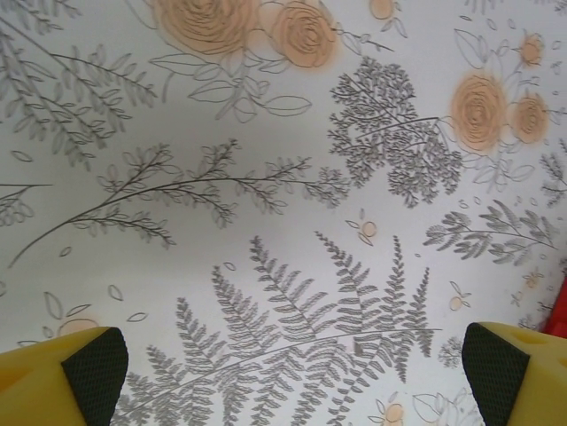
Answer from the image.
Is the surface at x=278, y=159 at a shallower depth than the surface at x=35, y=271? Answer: no
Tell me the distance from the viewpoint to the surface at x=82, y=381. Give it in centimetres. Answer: 7.7
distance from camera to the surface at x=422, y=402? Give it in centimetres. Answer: 18.7
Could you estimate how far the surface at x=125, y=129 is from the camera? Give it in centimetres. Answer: 12.2
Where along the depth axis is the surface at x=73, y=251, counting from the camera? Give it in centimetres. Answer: 11.9
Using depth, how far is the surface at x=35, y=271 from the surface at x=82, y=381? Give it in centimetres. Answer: 5.8
